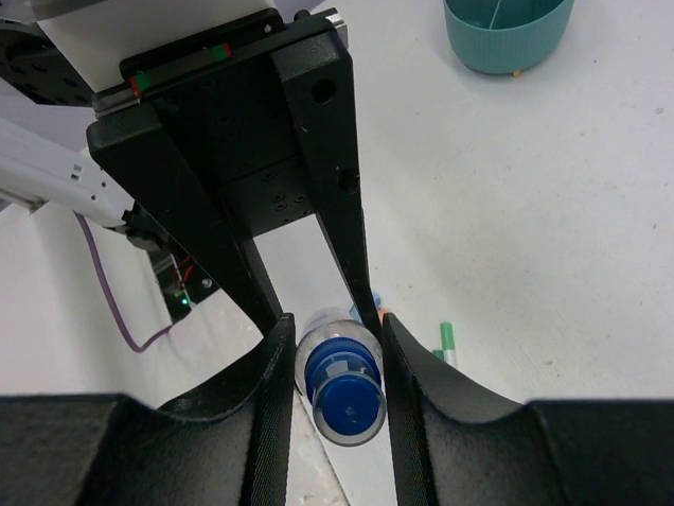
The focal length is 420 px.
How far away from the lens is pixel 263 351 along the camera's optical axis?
0.364ft

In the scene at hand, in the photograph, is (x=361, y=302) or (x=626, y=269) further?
(x=626, y=269)

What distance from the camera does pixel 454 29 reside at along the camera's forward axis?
0.503 meters

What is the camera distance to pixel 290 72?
4.43 inches

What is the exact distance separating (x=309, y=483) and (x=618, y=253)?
49.3 cm

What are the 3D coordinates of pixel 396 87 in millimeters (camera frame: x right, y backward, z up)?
(85, -592, 235)

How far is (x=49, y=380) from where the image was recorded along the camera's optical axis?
64.2 centimetres

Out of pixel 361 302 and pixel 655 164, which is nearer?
pixel 361 302

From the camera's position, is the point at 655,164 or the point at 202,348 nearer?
the point at 655,164

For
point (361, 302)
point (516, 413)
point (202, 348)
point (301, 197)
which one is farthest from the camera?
point (202, 348)

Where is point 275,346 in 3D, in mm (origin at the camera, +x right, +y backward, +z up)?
(-17, -115, -26)

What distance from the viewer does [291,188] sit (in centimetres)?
17.3

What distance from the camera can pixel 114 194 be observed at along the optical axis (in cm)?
47.3

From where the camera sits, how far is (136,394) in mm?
584

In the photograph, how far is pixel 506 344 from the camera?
0.453 metres

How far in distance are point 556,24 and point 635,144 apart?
163 millimetres

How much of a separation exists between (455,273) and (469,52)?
0.275 m

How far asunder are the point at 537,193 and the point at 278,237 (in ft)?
1.110

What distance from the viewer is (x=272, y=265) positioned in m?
0.576

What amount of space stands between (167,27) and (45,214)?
2.604 ft

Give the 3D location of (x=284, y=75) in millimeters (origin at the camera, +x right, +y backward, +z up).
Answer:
(-14, -112, 48)

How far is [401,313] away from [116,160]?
1.382 feet

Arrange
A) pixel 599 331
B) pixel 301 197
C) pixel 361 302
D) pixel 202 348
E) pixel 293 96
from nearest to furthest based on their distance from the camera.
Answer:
pixel 293 96 → pixel 361 302 → pixel 301 197 → pixel 599 331 → pixel 202 348
